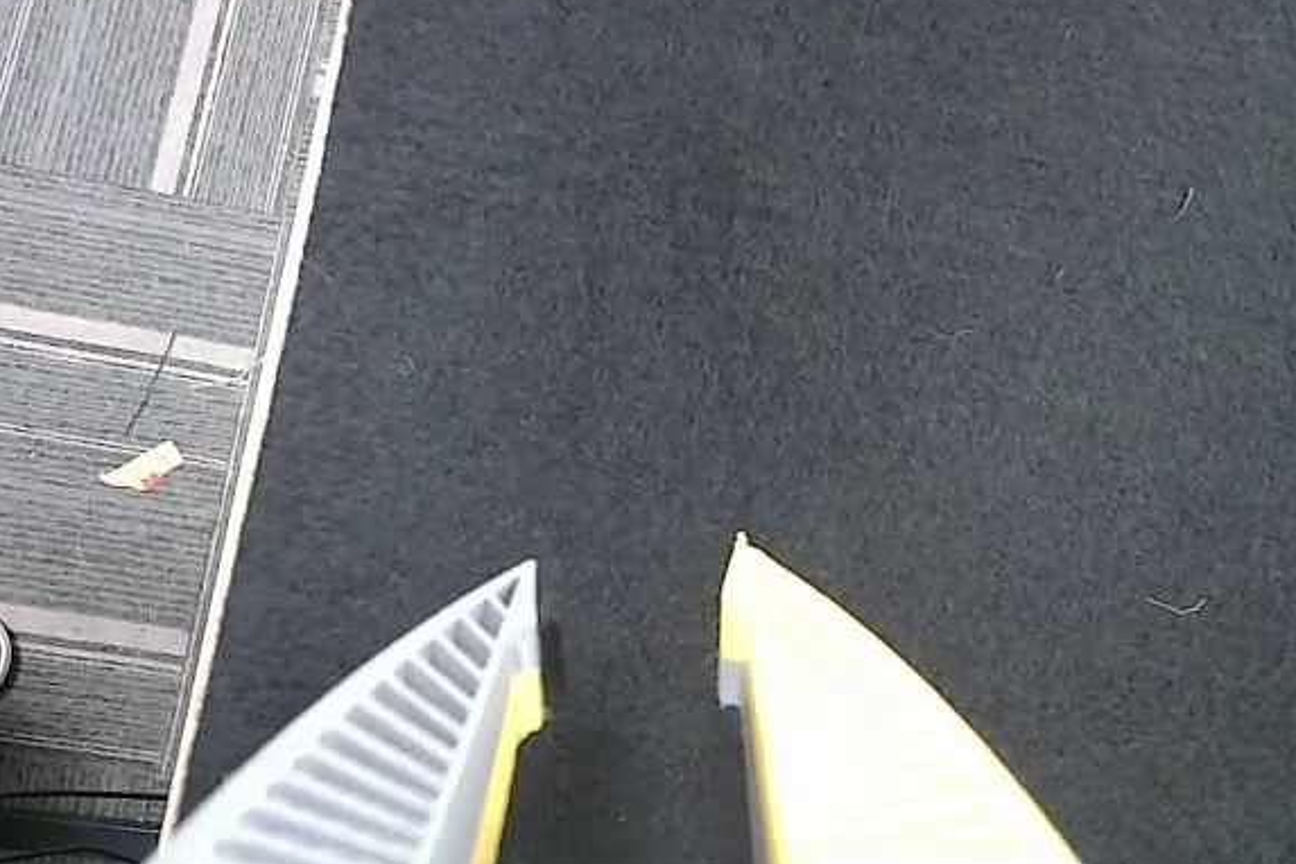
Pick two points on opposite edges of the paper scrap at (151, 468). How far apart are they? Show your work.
Actual size ≈ 6.1 cm
Opposite edges: (114, 488), (180, 453)
Size in pixels = √((180 − 114)² + (488 − 453)²) = 75 px
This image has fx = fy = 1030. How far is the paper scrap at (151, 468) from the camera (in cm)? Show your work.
Distance from the camera = focal length × actual size ÷ size in pixels = 1030 × 6.1 ÷ 75 = 83.8 cm
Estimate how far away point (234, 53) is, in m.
0.945
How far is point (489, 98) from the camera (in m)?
0.179
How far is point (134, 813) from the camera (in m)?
0.847
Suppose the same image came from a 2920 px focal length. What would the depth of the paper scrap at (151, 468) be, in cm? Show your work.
Distance from the camera = focal length × actual size ÷ size in pixels = 2920 × 6.1 ÷ 75 = 237.5 cm
